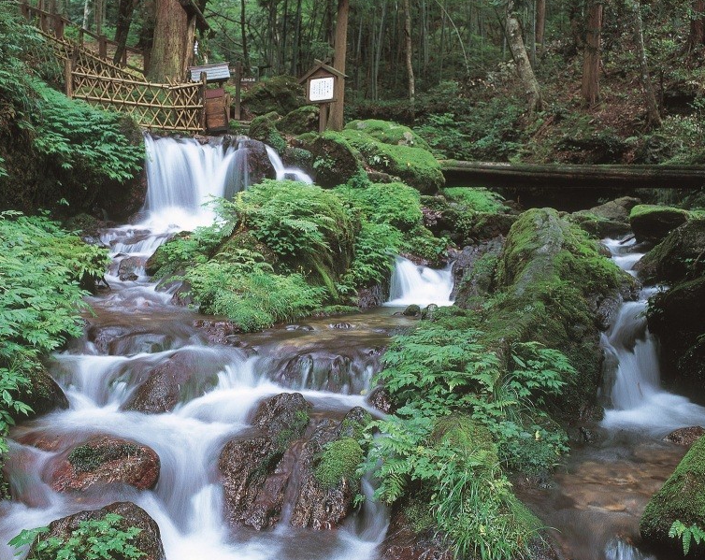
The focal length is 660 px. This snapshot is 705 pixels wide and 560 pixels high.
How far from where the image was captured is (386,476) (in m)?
5.20

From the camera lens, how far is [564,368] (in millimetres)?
6647

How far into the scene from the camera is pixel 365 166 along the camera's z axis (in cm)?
1625

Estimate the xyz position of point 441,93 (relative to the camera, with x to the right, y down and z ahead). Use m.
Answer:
(3.68, -7.76, 28.06)

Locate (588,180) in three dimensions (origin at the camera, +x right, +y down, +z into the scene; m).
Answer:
(5.46, -2.29, 15.78)

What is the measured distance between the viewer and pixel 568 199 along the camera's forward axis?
17.1 meters

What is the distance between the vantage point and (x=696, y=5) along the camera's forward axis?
2143cm

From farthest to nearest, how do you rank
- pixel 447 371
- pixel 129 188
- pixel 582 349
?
pixel 129 188 → pixel 582 349 → pixel 447 371

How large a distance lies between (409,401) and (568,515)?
1706 mm

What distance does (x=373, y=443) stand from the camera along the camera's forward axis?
559 cm

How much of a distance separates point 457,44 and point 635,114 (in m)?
15.8

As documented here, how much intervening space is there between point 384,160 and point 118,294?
8436 millimetres

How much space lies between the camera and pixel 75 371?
6949 millimetres

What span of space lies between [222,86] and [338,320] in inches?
434

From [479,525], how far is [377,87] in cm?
2838

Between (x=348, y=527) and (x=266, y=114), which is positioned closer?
(x=348, y=527)

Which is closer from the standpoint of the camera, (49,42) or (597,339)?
(597,339)

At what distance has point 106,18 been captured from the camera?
41.4 meters

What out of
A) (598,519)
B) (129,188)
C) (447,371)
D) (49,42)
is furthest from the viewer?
(49,42)

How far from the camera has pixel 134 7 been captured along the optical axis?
2421 centimetres

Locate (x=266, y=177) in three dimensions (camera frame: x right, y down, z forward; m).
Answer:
(-1.95, -2.33, 14.99)

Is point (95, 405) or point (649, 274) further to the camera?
point (649, 274)

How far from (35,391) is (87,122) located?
8.36m
